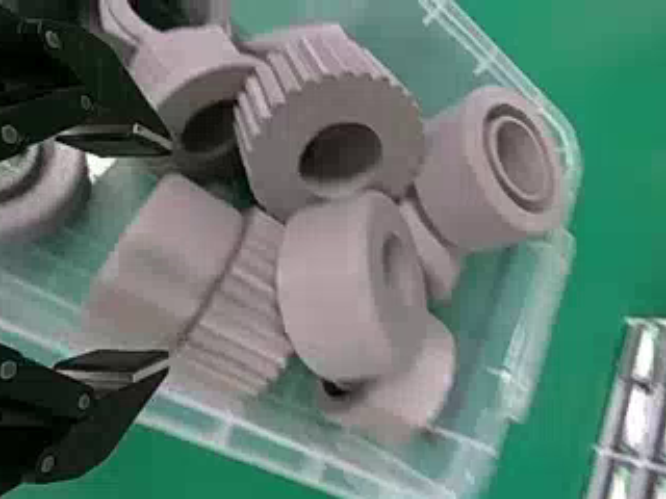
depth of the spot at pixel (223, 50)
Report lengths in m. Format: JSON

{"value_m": 0.259}

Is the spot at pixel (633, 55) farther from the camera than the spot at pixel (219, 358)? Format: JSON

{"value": true}

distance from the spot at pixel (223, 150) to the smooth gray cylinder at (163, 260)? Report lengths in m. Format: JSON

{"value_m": 0.109}

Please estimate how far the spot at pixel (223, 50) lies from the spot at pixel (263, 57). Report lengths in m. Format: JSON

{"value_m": 0.038}

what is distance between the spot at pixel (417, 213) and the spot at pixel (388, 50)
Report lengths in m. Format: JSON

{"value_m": 0.118}

